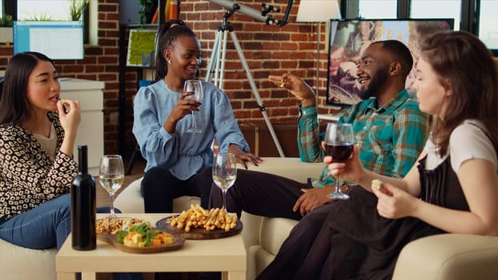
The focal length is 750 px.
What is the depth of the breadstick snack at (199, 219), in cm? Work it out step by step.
Endpoints: (171, 218), (237, 217)
Actual span ≈ 20.9 cm
Apparent span = √((237 - 171)² + (218 - 217)²) = 66 px
Distance from the camera = focal length · actual span / apparent span = 750 · 20.9 / 66 = 237.5 cm
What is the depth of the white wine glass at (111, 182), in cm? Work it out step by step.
Endpoints: (111, 154), (111, 217)
Actual span ≈ 19.3 cm
Apparent span = 217 - 154 = 63 px
Distance from the camera = focal length · actual span / apparent span = 750 · 19.3 / 63 = 229.8 cm
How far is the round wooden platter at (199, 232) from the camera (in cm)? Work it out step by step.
Endpoints: (155, 224), (241, 230)
Actual span ≈ 26.6 cm
Apparent span = √((241 - 155)² + (230 - 224)²) = 86 px
Distance from the camera = focal length · actual span / apparent span = 750 · 26.6 / 86 = 232.0 cm
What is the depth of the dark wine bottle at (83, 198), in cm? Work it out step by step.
Endpoints: (82, 145), (83, 250)
Actual span ≈ 30.0 cm
Apparent span = √((83 - 82)² + (250 - 145)²) = 105 px
Distance from the camera = focal length · actual span / apparent span = 750 · 30.0 / 105 = 214.3 cm
